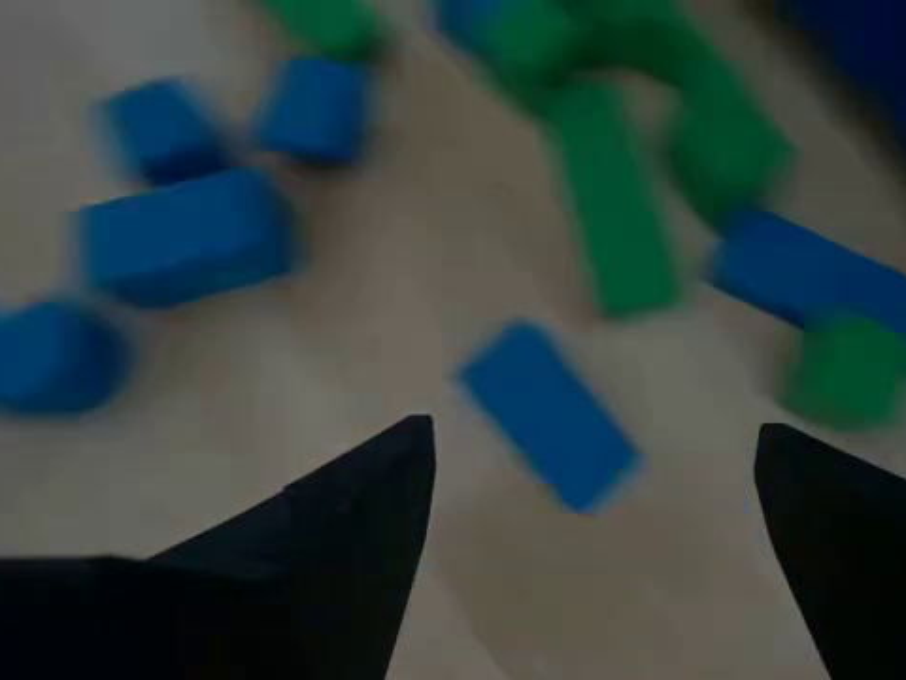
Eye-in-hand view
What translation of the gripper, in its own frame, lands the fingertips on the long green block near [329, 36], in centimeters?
9.3 centimeters to the left, then 8.4 centimeters up, then 17.0 centimeters forward
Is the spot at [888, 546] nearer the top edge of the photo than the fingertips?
No
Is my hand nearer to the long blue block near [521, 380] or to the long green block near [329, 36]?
The long blue block
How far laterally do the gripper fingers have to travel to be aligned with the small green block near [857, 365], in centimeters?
8.9 centimeters to the right
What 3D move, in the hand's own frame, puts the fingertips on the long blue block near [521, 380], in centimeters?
1.6 centimeters to the left, then 2.5 centimeters down, then 8.5 centimeters forward
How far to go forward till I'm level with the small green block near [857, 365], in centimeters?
8.1 centimeters
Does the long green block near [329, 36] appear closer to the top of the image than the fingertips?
Yes
